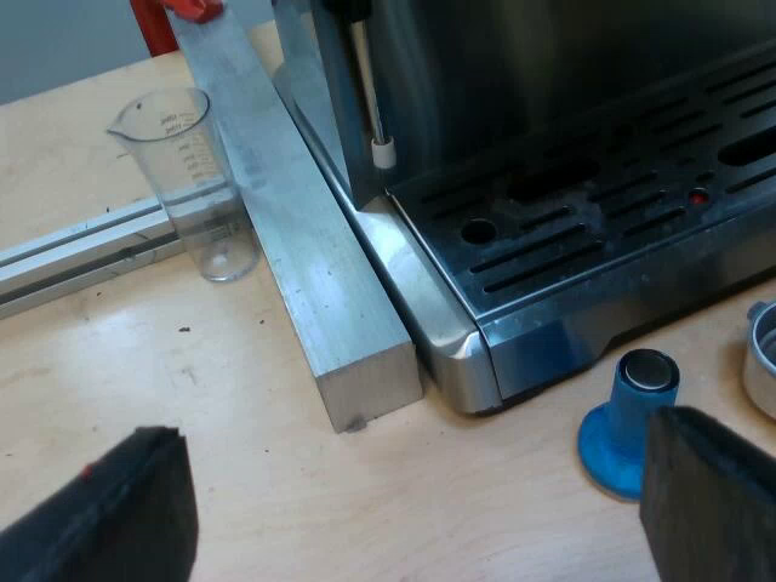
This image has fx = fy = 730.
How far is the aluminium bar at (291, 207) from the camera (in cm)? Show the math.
Real span ≈ 4.9 cm
Endpoints: (252, 224), (330, 192)
Span in the image = sqrt((330 - 252)^2 + (224 - 192)^2) = 84 px
Distance from the camera = focal length * real span / span in the image = 730 * 4.9 / 84 = 42.6 cm
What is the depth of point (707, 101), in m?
0.44
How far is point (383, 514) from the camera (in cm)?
35.3
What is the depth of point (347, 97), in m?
0.38
